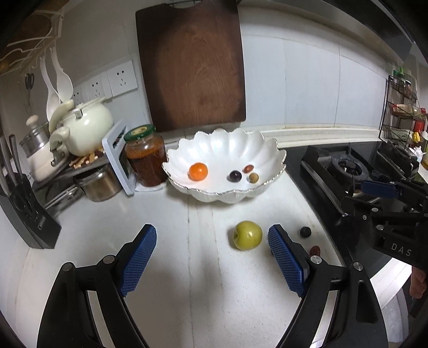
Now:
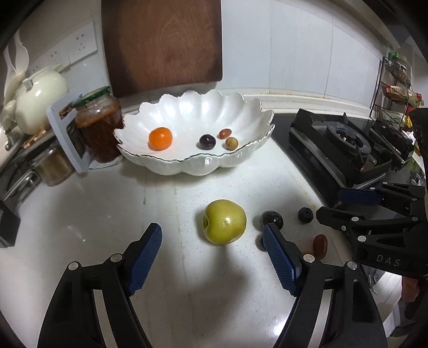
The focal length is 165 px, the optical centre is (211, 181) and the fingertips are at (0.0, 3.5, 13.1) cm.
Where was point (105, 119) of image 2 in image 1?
[152, 153]
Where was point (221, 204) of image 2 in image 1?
[246, 223]
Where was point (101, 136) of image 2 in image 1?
[149, 167]
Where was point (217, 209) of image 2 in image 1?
[243, 226]
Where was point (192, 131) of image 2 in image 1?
[222, 165]
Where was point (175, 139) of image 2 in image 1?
[209, 172]
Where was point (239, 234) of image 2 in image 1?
[258, 244]
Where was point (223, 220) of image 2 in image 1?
[247, 233]
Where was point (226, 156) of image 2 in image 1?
[251, 191]
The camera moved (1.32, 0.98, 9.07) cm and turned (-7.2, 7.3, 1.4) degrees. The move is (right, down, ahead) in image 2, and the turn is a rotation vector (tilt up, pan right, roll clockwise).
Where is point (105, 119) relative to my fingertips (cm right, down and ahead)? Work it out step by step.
Match in image 1: (152, 153)
Lens distortion: too large to triangulate
Estimated depth ≈ 23.8 cm
Right of the camera ≈ -19.4 cm
Down from the camera ≈ -11.2 cm
Offset = (right, down, depth) − fingertips = (-19.4, -11.2, 23.8) − (0.0, 3.5, 13.1) = (-19.4, -14.7, 10.7) cm
Would the fingertips close on that exact spot? no
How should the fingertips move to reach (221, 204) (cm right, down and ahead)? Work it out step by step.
Match in image 1: (246, 223)
Lens distortion: small
With the camera's turn undone = (246, 223) rotated by (7.2, -7.3, -1.4) degrees = (225, 200)
Shift in x = 225 − 221 = 4 px, too small to triangulate
Estimated depth ≈ 16.4 cm
Right of the camera = (x − centre x) × depth / focal length = (221 − 211) × 16.4 / 165 = 1.0 cm
Down from the camera = (y − centre y) × depth / focal length = (204 − 181) × 16.4 / 165 = 2.3 cm
Offset = (right, down, depth) − fingertips = (1.0, 2.3, 16.4) − (0.0, 3.5, 13.1) = (1.0, -1.2, 3.3) cm
Would the fingertips close on that exact spot? no
